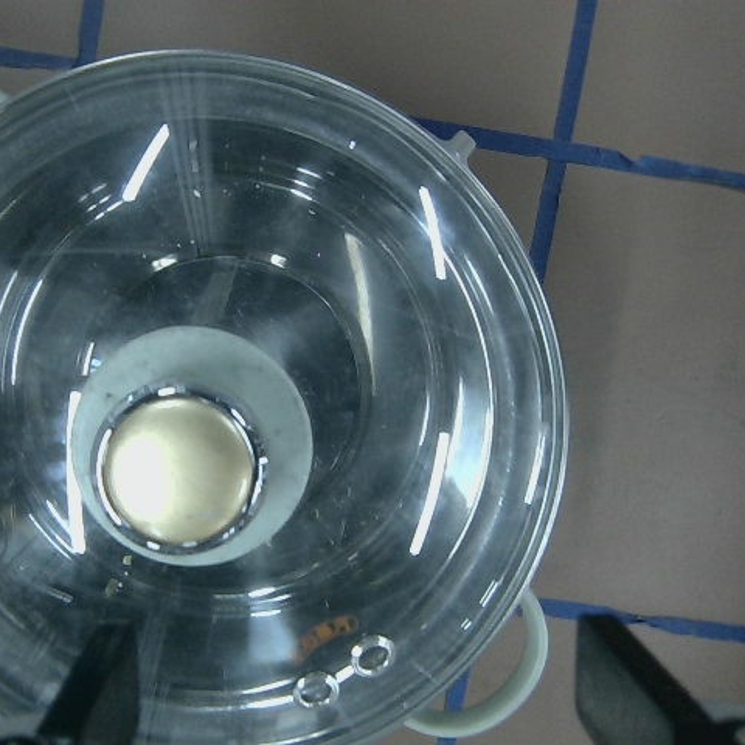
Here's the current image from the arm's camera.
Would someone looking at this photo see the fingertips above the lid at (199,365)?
No.
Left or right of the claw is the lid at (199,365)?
For the lid at (199,365), it's left.
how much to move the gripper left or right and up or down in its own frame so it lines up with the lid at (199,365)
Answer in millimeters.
You'd move 39 millimeters left and 56 millimeters up.
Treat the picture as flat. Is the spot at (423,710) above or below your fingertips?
In the picture, the spot at (423,710) is below the fingertips.
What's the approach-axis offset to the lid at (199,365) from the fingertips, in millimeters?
I'd say 40 millimeters.
